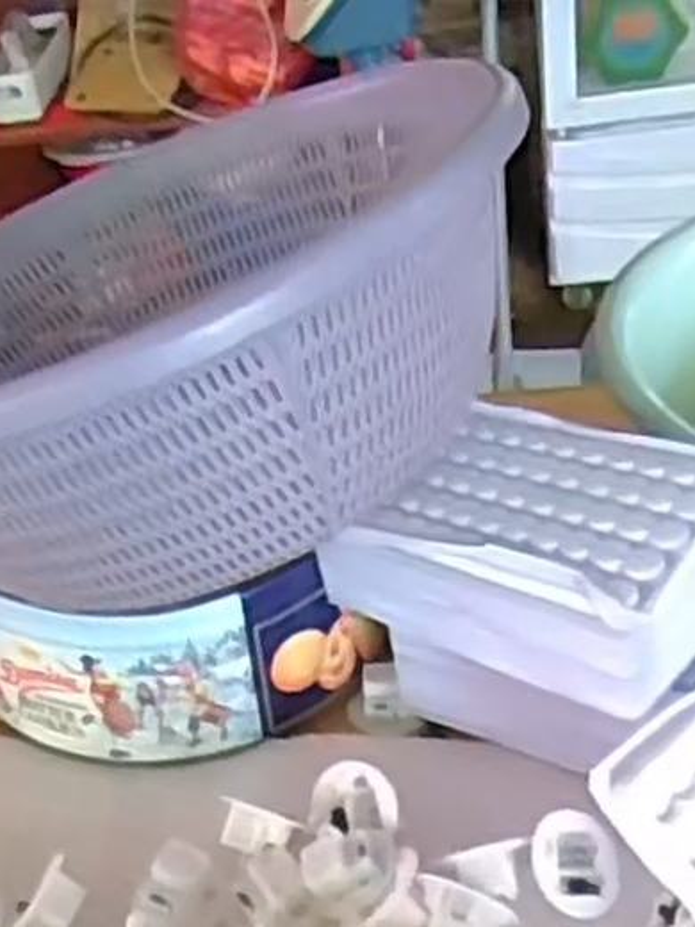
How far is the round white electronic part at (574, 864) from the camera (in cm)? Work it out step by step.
Edge pixels: (575, 809), (575, 919)
Physical size ~ 3.5 cm
Size in the image = 919 - 809 = 110 px
Focal length ~ 1320 px
Distance = focal length * physical size / size in the image = 1320 * 3.5 / 110 = 42.0 cm
